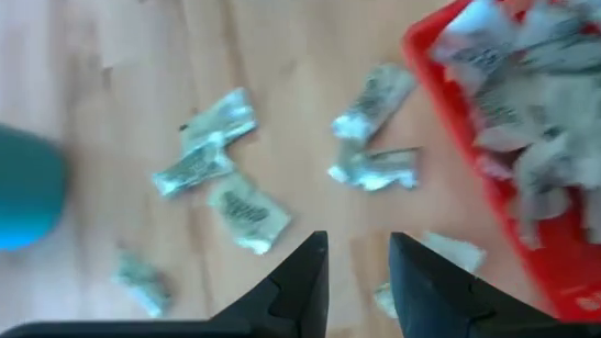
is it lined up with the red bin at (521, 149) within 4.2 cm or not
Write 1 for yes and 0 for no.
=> 0
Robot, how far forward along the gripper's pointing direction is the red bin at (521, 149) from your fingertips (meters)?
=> approx. 0.063 m
